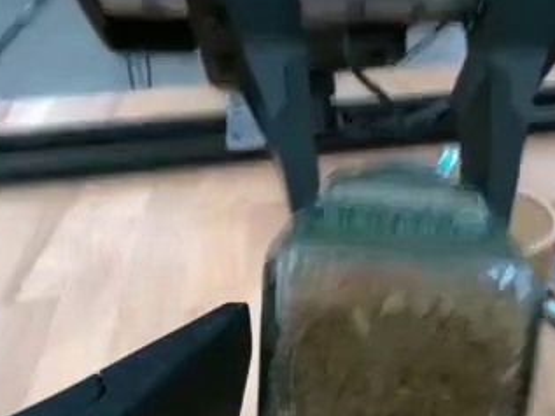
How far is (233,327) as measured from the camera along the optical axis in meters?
0.099

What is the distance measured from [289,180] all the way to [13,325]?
361 millimetres

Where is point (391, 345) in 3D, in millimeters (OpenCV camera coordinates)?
(17, 20, 81)

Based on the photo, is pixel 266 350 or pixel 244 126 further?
pixel 244 126

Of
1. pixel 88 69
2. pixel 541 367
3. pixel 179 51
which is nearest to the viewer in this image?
pixel 179 51

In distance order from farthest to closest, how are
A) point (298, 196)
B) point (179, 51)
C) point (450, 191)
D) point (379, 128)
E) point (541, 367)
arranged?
point (379, 128) > point (541, 367) > point (179, 51) > point (298, 196) > point (450, 191)

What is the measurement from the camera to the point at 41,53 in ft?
10.052

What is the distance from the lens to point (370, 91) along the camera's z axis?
0.624 meters

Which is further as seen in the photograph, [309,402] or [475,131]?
[475,131]

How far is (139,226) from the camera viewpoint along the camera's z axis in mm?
514

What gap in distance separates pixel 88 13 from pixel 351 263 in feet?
0.433

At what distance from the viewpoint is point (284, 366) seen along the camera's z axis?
85mm

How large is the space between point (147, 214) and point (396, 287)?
0.464m

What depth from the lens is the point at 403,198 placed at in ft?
0.321

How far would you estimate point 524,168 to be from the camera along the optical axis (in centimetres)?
51.5

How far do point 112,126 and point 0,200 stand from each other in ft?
0.411

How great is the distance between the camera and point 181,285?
1.480 feet

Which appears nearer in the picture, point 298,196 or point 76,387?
point 76,387

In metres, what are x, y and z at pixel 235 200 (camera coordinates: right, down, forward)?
(-0.035, -0.007, 0.527)

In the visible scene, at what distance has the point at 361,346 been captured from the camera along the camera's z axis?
82 mm

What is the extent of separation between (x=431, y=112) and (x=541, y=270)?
0.977ft

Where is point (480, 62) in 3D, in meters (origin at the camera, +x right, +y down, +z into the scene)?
(0.060, -0.043, 0.161)

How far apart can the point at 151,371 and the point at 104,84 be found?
9.138 feet
